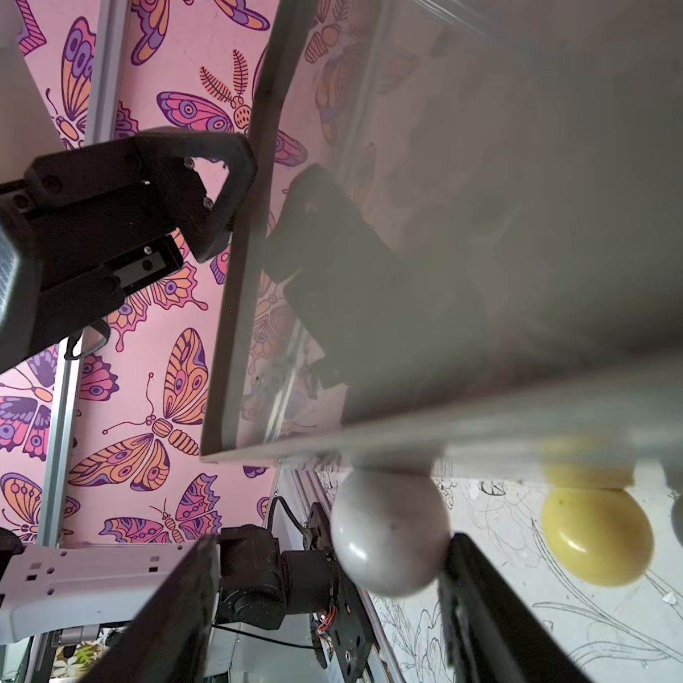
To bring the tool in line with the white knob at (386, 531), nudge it right.
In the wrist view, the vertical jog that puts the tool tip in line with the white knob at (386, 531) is 21 mm up.
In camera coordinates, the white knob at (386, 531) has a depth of 77 mm.
